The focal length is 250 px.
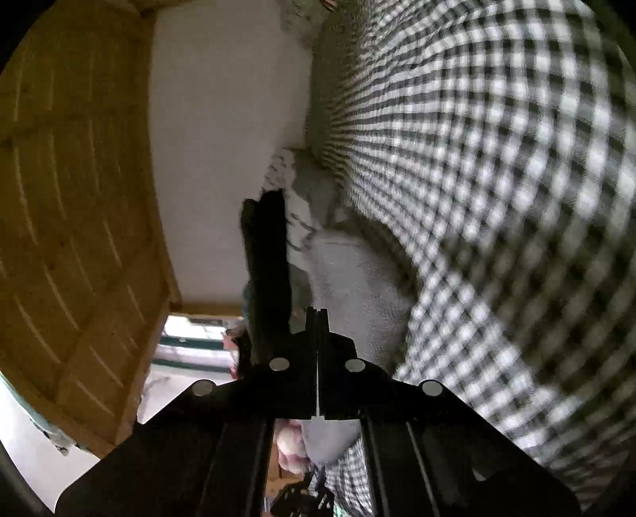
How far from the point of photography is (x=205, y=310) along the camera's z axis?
58.88 inches

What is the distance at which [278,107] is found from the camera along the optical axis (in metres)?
0.992

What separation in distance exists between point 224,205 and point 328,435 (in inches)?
47.84

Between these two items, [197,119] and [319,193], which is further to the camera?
[197,119]

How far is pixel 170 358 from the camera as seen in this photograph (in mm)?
2108

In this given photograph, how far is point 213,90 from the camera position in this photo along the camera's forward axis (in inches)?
35.07

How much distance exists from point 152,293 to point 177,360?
1.369 m

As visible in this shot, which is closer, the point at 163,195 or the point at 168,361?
the point at 163,195

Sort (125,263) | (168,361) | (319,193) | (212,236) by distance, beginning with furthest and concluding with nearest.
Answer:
(168,361) > (212,236) > (125,263) > (319,193)

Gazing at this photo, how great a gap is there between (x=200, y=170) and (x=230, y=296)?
827 millimetres

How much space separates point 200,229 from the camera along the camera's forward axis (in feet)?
4.194

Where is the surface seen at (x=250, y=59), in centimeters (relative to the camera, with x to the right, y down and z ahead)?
(-31.6, -95.5, 83.2)

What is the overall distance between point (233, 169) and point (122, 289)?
2.682ft

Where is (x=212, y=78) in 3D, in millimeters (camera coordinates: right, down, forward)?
(-504, -877, 856)

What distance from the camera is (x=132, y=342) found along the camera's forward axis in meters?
0.912

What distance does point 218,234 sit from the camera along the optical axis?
1.308m

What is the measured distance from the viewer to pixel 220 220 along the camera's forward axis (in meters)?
1.271
